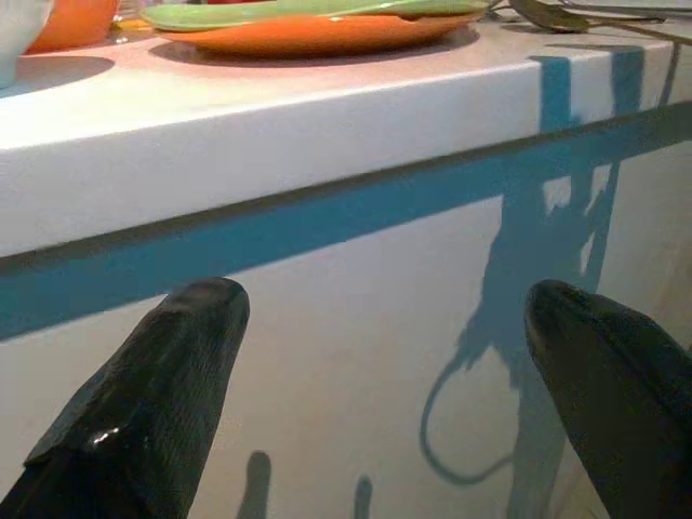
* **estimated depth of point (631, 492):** 7 centimeters
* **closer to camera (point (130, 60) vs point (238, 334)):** point (238, 334)
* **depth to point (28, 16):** 20 centimeters
